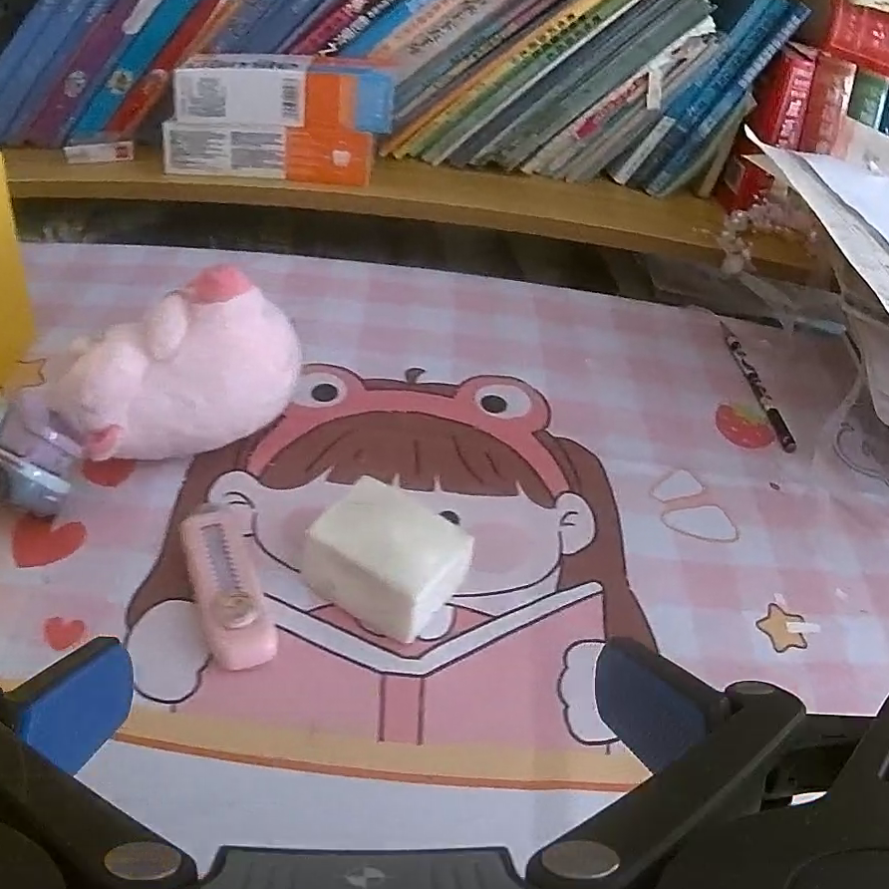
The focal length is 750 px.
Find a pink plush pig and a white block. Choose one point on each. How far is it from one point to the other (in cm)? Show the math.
Pink plush pig: pixel (176, 378), depth ≈ 30.0 cm
White block: pixel (391, 567), depth ≈ 26.2 cm
Gap in the image plane ≈ 11.3 cm
Depth gap = 30.0 - 26.2 = 3.8 cm
Total distance = sqrt(gap in the image plane^2 + depth gap^2) = sqrt(11.3^2 + 3.8^2) = 11.9 cm
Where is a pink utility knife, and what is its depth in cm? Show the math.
Position in the image: (231, 602)
Edge pixels: (193, 597), (260, 582)
Apparent size = sqrt((260 - 193)^2 + (597 - 582)^2) = 69 px
True size ≈ 2.6 cm
Depth = focal length * true size / apparent size = 750 * 2.6 / 69 = 28.3 cm
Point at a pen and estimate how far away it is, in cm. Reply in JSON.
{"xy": [754, 388], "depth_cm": 40.4}
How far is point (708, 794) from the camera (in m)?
0.064
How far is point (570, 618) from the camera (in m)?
0.285
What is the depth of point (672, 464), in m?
0.355
